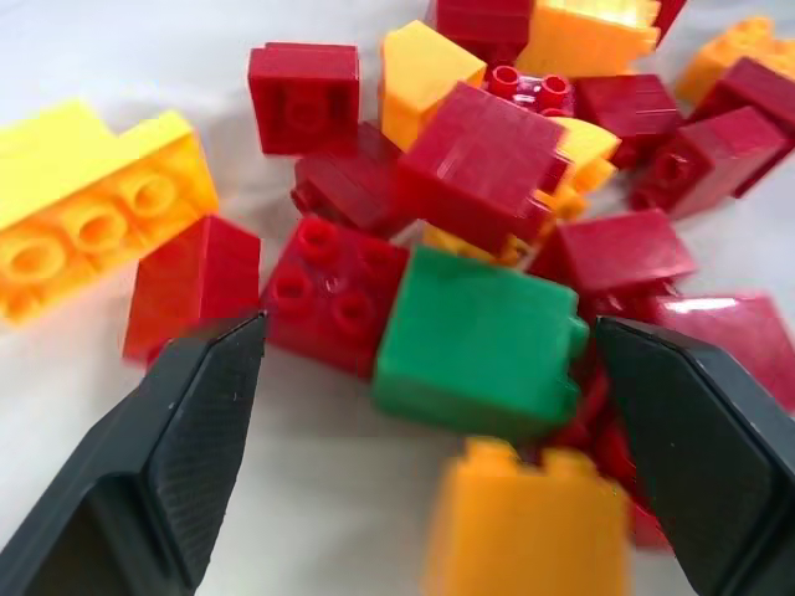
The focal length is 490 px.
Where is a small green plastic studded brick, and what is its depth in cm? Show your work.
Position in the image: (485, 338)
Endpoints: (387, 325), (566, 372)
Span in the image = √((566 - 387)² + (372 - 325)²) = 185 px
Actual span ≈ 4.0 cm
Distance from the camera = focal length · actual span / span in the image = 490 · 4.0 / 185 = 10.6 cm
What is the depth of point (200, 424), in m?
0.068
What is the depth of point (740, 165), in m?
0.148
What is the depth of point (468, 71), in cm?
14.4
